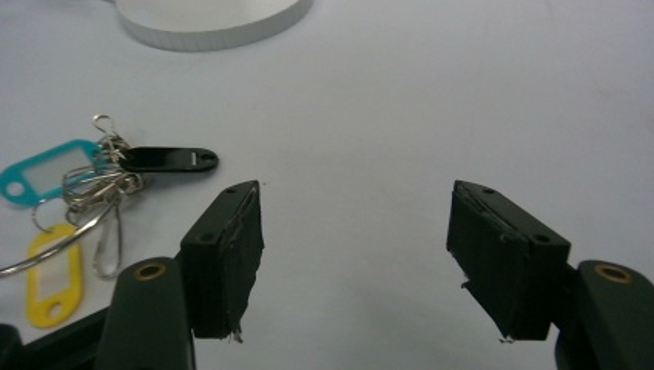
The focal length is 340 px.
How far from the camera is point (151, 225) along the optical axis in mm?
164

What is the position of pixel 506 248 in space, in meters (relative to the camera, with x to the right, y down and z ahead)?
(0.039, 0.014, 0.072)

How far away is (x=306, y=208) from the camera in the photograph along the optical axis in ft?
0.552

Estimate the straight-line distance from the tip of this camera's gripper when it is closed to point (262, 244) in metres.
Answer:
0.034

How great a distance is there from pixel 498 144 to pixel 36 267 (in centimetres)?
24.1

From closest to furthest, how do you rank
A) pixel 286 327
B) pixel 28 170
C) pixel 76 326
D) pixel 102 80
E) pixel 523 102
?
1. pixel 76 326
2. pixel 286 327
3. pixel 28 170
4. pixel 523 102
5. pixel 102 80

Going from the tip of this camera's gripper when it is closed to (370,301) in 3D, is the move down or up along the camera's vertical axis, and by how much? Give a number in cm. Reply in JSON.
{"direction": "down", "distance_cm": 4.3}

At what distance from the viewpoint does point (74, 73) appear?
24.1 centimetres

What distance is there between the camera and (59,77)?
0.780 ft

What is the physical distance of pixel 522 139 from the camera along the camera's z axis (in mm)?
193

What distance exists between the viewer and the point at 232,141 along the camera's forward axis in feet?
0.647

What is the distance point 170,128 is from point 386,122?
0.432ft

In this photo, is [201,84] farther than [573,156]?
Yes

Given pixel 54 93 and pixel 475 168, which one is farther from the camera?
pixel 54 93

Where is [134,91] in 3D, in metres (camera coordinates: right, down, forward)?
(-0.130, -0.063, 0.227)

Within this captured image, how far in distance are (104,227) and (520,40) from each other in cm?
30.1

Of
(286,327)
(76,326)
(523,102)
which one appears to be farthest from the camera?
(523,102)

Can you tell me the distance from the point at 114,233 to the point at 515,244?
0.553ft

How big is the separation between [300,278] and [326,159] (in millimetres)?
69

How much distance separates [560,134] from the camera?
0.195 metres

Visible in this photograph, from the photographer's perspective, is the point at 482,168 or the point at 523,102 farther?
the point at 523,102

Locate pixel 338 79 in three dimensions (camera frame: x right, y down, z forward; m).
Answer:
(0.008, -0.072, 0.229)

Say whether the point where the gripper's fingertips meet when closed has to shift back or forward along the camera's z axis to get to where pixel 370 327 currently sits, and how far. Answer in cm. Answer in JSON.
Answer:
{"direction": "forward", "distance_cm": 2.2}

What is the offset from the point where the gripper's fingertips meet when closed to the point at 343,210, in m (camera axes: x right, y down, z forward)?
(0.000, 0.006, 0.055)

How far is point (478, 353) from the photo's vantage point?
0.128 metres

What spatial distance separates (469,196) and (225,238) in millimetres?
62

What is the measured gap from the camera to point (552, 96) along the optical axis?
0.215 metres
